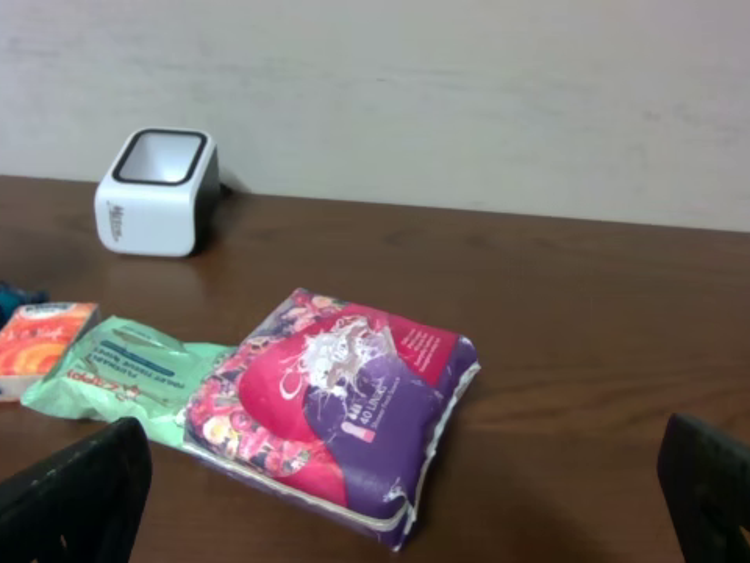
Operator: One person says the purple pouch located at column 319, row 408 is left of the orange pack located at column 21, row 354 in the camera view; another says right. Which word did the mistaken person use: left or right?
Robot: Left
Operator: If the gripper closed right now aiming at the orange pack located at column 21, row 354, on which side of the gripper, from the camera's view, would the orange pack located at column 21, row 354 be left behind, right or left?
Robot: Left
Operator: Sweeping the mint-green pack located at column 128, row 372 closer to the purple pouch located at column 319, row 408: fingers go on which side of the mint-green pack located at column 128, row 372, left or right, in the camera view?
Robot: Left
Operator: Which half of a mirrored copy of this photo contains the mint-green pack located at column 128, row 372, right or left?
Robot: Right
